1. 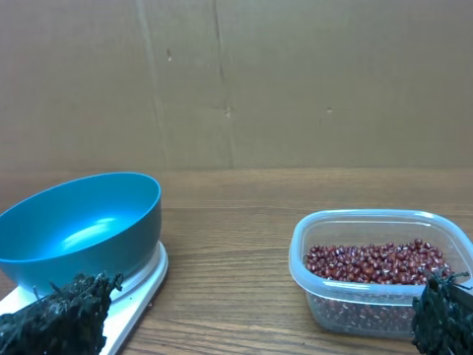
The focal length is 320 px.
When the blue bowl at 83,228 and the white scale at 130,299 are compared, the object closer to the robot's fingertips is the white scale.
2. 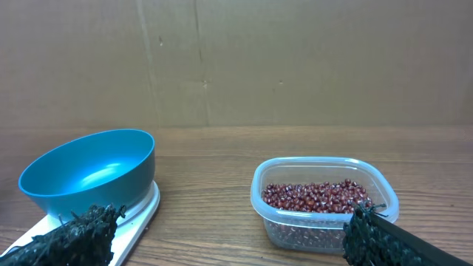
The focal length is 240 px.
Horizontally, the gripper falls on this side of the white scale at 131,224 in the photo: right
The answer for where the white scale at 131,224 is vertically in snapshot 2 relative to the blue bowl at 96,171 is down.
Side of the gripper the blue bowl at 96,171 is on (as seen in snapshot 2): left
